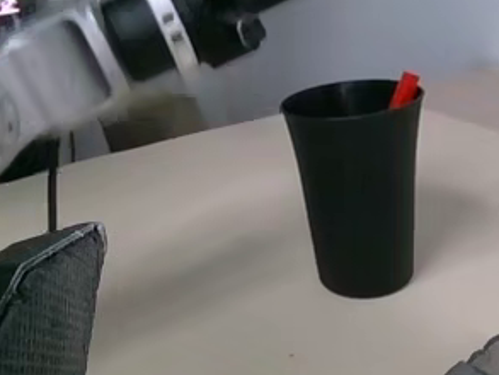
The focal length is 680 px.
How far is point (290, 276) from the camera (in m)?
0.435
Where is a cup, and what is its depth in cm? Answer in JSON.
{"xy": [361, 178], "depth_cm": 36.6}
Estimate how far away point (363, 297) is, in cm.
39.9
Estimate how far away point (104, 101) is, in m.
0.330
